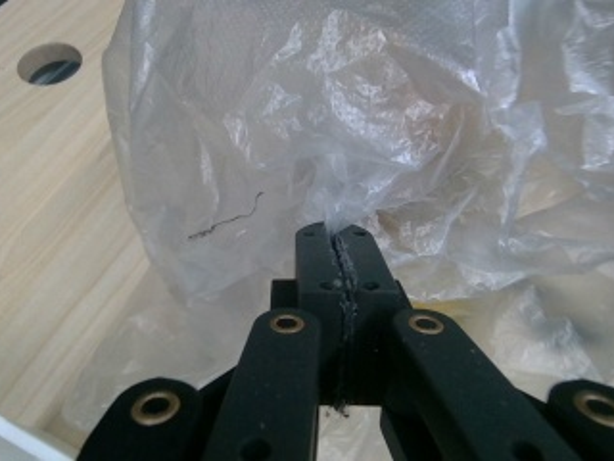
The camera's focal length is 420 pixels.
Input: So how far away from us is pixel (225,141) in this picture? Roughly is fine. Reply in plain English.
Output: The camera is 0.16 m from pixel (225,141).
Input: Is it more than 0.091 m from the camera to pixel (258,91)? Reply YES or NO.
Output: YES
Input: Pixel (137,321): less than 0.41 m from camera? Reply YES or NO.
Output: YES
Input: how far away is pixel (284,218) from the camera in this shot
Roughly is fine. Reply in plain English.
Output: Roughly 0.15 m from the viewpoint.
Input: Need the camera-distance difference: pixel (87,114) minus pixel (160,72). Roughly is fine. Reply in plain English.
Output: By about 0.14 m.
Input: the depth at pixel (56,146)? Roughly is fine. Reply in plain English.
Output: 0.29 m from the camera.
